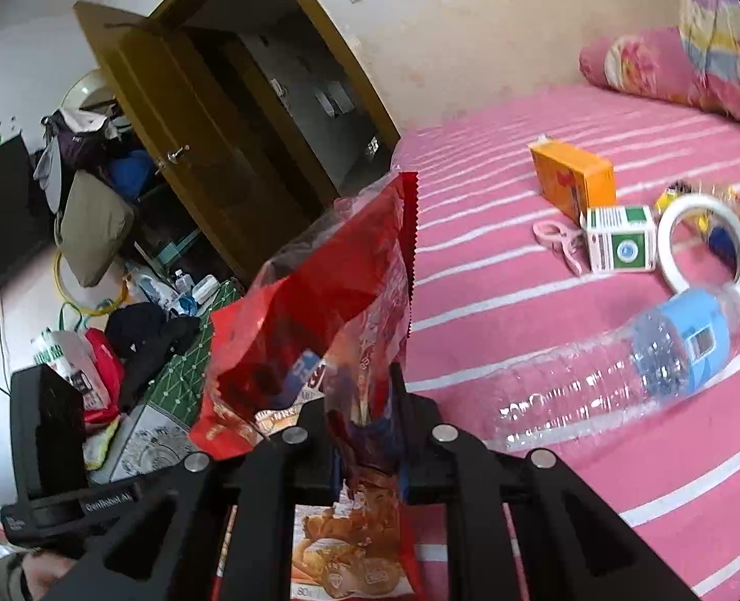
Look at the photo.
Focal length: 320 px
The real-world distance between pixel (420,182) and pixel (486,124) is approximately 404 millimetres.
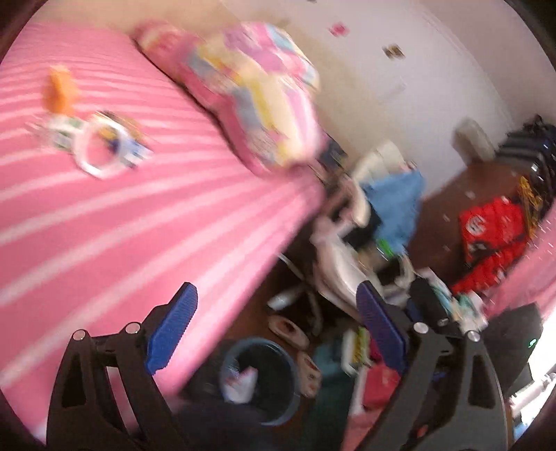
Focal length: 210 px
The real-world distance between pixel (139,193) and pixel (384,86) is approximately 1924 millimetres.
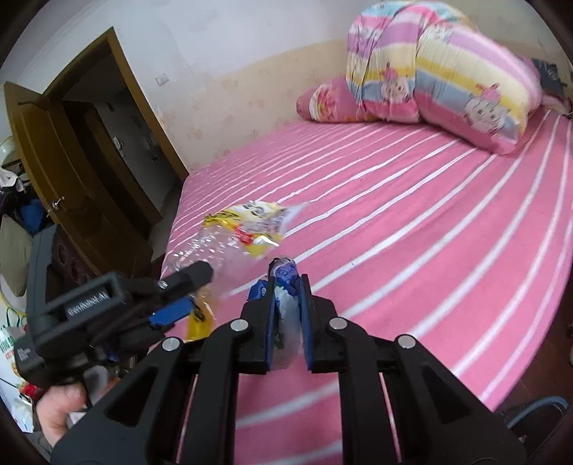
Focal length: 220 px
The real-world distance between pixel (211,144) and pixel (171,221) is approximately 1338 millimetres.
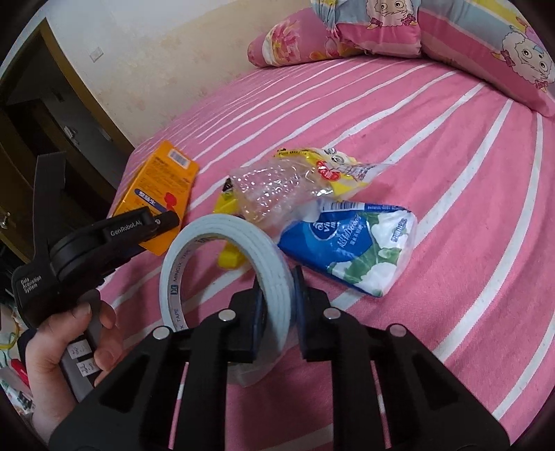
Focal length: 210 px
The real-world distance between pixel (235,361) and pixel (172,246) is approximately 93 millimetres.
